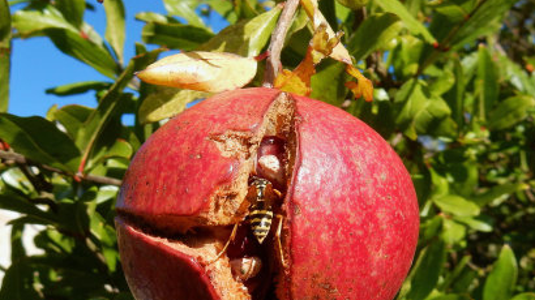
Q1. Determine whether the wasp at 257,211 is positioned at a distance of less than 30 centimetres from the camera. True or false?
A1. True.

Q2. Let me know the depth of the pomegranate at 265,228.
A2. About 17.0 centimetres.

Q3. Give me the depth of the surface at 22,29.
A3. About 28.8 centimetres.

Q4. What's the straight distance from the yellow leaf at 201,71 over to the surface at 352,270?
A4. About 6.6 centimetres.

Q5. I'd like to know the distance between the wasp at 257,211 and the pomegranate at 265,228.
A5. About 0.5 centimetres.

